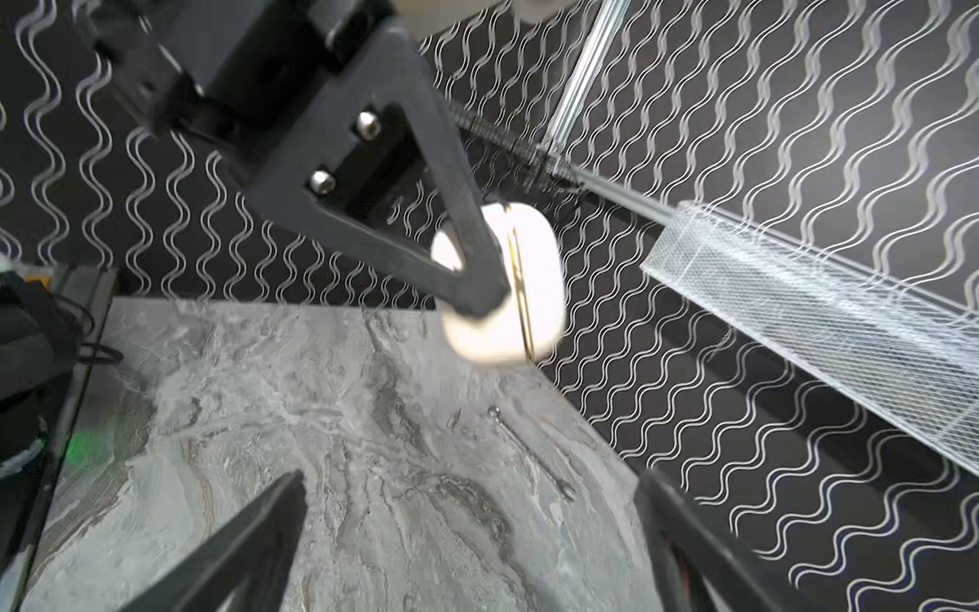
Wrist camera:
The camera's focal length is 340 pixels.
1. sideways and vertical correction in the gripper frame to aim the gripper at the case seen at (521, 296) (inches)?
Move the gripper 0.7in right and 1.5in up.
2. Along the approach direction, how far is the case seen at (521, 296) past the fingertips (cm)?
About 3.8cm along the axis.
